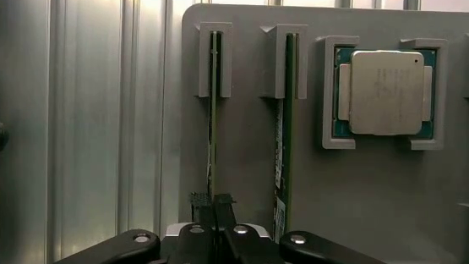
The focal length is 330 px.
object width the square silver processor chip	0.038 m
